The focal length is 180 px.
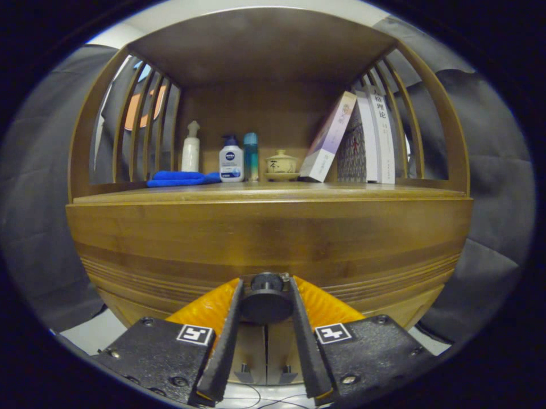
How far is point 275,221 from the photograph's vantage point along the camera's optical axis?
0.134 m

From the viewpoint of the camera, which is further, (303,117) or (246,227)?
(303,117)

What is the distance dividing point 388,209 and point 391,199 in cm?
1.0

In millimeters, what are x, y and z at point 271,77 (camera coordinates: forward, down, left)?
(409, -429, 1)

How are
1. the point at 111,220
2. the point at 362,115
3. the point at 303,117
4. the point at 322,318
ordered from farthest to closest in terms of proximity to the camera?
the point at 303,117 → the point at 362,115 → the point at 111,220 → the point at 322,318

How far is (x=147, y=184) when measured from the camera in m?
0.316

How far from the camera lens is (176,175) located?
1.091 ft

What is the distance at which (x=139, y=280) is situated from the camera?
0.140m

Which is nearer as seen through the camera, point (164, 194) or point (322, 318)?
point (322, 318)

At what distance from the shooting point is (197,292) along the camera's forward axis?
5.59 inches

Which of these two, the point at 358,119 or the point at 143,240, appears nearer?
the point at 143,240

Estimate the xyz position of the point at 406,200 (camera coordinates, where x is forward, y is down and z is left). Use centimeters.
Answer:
(13.3, -0.5, -12.2)

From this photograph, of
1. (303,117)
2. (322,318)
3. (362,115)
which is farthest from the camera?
(303,117)

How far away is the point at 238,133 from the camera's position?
17.92 inches

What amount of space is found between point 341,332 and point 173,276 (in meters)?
0.149

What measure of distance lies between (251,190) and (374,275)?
0.147 metres

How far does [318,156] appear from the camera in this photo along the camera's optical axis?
0.313 metres

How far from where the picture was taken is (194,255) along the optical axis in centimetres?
13.7

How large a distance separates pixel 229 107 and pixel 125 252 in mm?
483

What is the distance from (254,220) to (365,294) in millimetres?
143

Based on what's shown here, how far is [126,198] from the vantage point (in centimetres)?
13.3

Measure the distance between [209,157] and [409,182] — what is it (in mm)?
479

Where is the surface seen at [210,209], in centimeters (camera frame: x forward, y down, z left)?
(13.1, 0.4, 4.6)
